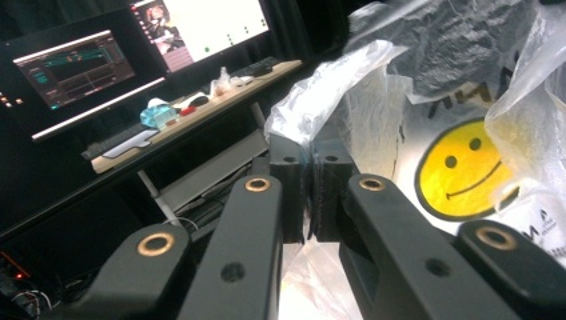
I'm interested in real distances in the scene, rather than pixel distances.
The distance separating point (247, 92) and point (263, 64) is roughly 376 millimetres.
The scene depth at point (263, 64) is 1486 millimetres.
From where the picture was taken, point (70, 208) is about 815 millimetres away.
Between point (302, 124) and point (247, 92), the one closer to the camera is point (302, 124).
